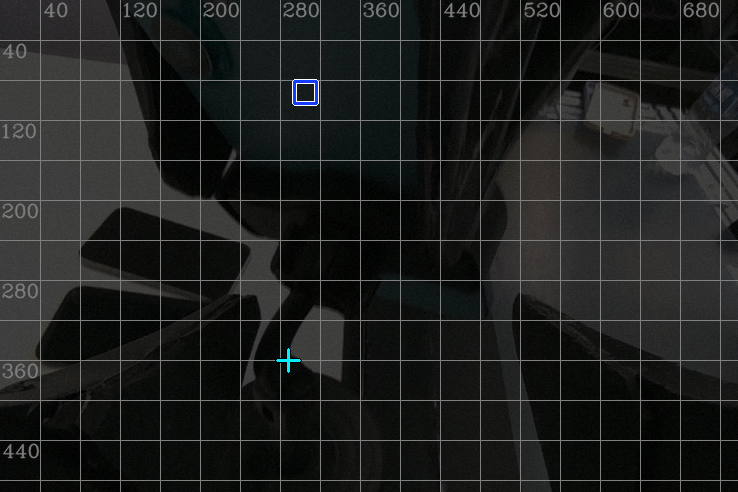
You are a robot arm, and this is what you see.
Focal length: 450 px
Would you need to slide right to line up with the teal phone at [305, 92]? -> nope
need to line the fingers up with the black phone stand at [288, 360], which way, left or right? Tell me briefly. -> Left for the black phone stand at [288, 360].
